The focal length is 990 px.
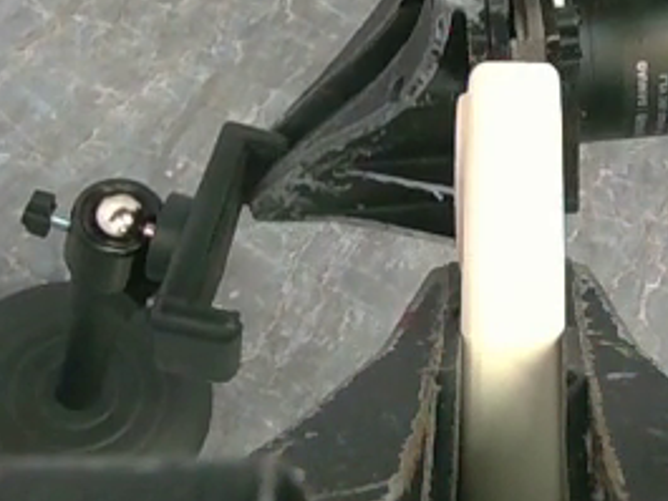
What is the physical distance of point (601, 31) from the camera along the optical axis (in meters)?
0.25

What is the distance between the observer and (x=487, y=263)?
0.370ft

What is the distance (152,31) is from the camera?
565 millimetres

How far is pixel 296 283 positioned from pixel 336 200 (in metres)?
0.21

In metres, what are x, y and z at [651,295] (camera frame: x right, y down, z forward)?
(0.189, 0.028, 0.574)

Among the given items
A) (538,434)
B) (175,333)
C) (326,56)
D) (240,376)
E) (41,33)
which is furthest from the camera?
(326,56)

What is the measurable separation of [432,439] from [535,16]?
15.8 centimetres

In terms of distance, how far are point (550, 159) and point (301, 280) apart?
404 millimetres

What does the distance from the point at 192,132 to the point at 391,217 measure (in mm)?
249

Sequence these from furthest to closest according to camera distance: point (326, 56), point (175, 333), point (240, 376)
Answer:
point (326, 56) > point (240, 376) > point (175, 333)

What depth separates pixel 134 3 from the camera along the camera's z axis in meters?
0.57

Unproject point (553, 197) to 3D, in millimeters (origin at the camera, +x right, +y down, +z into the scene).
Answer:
(26, -6, 115)

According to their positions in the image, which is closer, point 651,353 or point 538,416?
point 538,416

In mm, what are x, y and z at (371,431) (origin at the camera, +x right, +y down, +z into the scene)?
(4, 16, 89)

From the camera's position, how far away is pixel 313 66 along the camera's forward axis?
0.58m

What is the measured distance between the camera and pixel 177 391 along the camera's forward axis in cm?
45.7

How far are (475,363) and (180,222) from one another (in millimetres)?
220

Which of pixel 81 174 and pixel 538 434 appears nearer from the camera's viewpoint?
pixel 538 434

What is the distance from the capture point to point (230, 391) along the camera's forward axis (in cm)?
48.2

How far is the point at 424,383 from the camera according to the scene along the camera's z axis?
0.10 m

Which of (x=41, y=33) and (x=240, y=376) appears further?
(x=41, y=33)

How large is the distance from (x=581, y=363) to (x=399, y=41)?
20.1 centimetres

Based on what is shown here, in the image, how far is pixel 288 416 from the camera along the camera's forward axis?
483 mm
